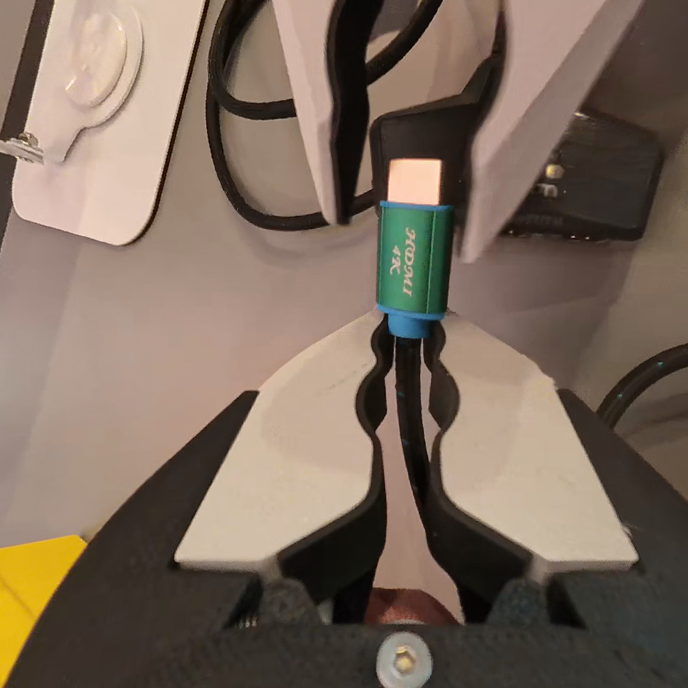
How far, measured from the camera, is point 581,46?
0.236 feet

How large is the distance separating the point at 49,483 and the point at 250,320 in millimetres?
201

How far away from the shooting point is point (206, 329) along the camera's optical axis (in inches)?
10.53

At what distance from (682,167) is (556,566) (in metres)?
0.157

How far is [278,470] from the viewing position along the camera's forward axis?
0.256 feet

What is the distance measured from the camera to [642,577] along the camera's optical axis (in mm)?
55

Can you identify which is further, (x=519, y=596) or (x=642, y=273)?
(x=642, y=273)

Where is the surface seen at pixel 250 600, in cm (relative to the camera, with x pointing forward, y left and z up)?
(6.2, 1.2, -3.4)

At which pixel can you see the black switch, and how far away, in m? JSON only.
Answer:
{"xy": [591, 184], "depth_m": 0.130}

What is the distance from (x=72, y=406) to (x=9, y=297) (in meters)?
0.118

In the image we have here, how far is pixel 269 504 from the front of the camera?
73 mm

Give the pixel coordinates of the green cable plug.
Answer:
[412,258]

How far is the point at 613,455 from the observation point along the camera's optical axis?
2.84 inches

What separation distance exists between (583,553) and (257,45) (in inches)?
11.64

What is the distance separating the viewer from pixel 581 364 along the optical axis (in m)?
0.158

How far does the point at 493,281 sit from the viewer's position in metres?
0.179

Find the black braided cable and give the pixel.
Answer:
(407, 400)

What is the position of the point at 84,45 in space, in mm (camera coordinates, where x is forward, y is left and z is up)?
(335, 170, 200)
